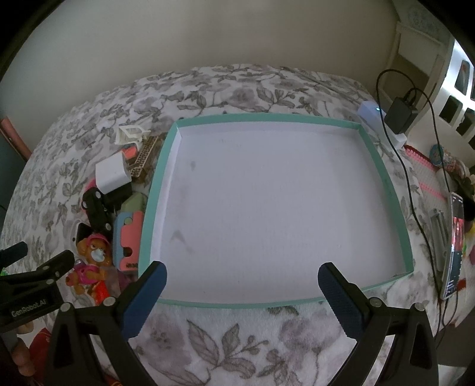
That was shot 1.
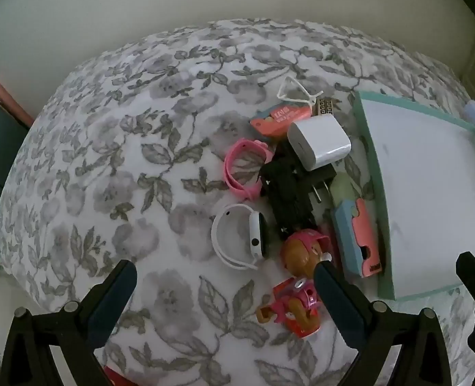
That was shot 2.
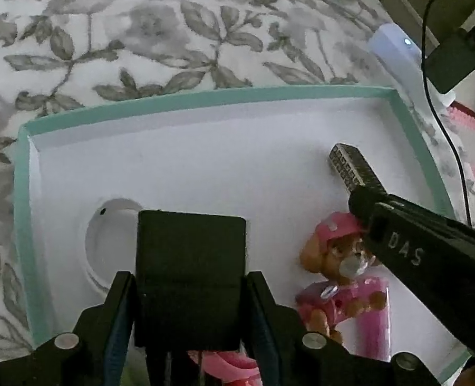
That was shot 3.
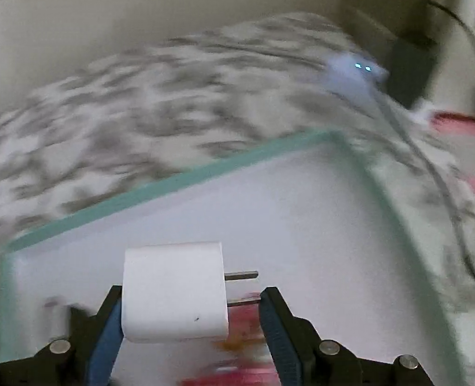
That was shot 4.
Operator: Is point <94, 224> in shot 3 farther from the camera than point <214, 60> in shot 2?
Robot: no
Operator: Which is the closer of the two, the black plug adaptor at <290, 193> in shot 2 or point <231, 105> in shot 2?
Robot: the black plug adaptor at <290, 193> in shot 2
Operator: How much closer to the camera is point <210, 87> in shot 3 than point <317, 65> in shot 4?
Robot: 79 millimeters
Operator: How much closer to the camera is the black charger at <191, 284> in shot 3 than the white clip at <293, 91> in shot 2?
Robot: 151 millimeters
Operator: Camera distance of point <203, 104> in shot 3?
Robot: 198 millimeters
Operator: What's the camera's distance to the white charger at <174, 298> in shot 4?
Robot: 100 millimeters
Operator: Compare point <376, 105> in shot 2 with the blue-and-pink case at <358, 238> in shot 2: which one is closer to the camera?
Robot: the blue-and-pink case at <358, 238> in shot 2
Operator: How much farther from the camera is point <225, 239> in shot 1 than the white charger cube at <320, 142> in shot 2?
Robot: 29 millimeters
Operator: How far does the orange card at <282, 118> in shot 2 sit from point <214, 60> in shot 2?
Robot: 200 millimeters
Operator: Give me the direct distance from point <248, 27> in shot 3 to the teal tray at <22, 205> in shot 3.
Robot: 238 millimeters
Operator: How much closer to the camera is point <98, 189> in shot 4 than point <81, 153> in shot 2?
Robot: 45 millimeters
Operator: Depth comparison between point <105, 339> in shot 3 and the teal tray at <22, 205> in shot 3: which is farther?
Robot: the teal tray at <22, 205> in shot 3
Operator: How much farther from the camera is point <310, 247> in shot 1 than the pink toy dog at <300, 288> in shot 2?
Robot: 51 millimeters
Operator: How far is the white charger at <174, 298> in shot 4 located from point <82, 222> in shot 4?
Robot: 132 millimeters
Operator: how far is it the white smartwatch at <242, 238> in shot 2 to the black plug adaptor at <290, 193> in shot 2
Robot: 61 millimeters
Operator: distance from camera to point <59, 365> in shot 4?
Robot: 56 millimeters
